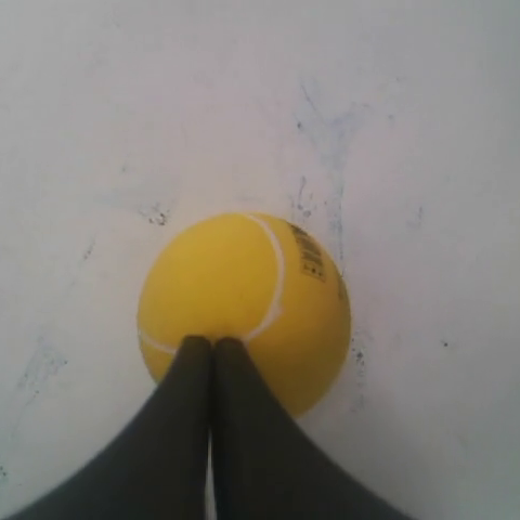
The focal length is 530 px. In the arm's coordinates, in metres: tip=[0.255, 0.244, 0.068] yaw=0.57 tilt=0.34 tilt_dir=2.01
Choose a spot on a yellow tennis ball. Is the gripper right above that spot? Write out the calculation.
Yellow tennis ball: pixel (242, 293)
Going straight down, the gripper lands at: (200, 330)
Error right in the picture ≈ 0.009 m
Error up in the picture ≈ 0.018 m
Picture right, in the arm's axes = (cos(yaw), sin(yaw)) = (cos(0.57), sin(0.57)) = (0.842, 0.540)
Picture up, in the arm's axes = (-sin(yaw), cos(yaw)) = (-0.540, 0.842)
Move = error right × picture right + error up × picture up = 0.009 × (0.842, 0.540) + 0.018 × (-0.540, 0.842) = (-0.002, 0.020) m
New position = tip + move = (0.255, 0.244) + (-0.002, 0.020) = (0.253, 0.264) m
Length of the move = √((-0.002)² + 0.020²) = 0.02010 m
Lined up (within 0.02 m)? 0.02010 ≥ 0.02, so no
